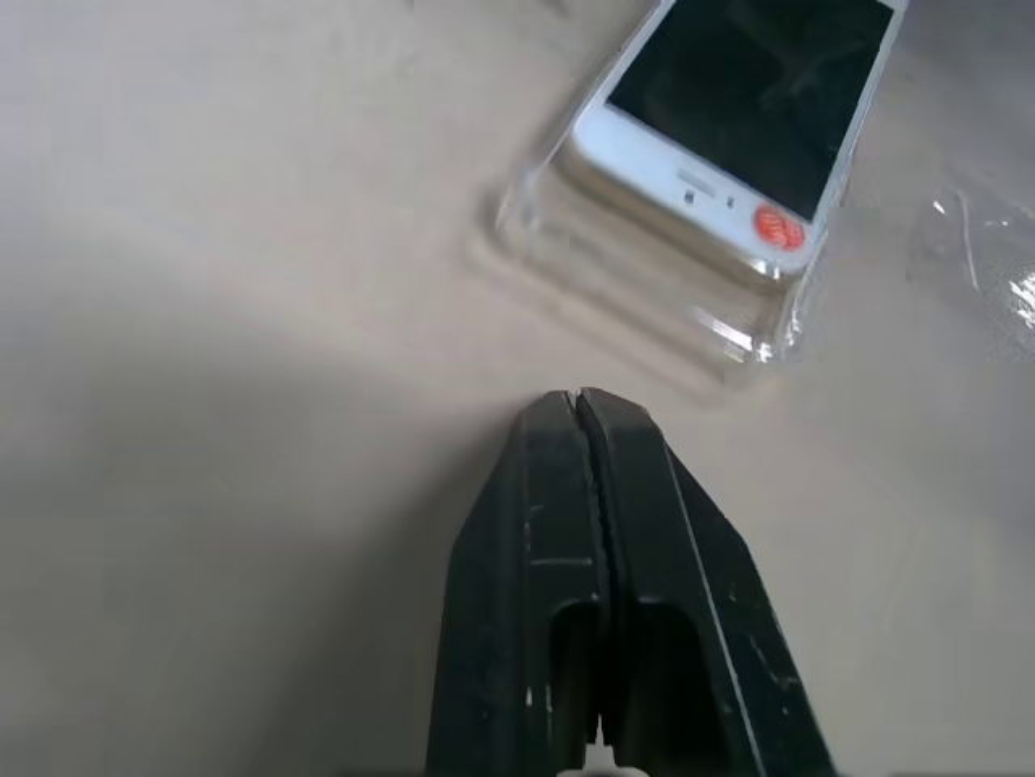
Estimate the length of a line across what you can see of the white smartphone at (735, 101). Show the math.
Physical span ≈ 5.7 cm
Edges: (618, 57), (852, 146)
Span in the image = √((852 - 618)² + (146 - 57)²) = 250 px
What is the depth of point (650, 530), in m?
0.064
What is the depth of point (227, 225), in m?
0.102
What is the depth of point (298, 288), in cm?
10.1
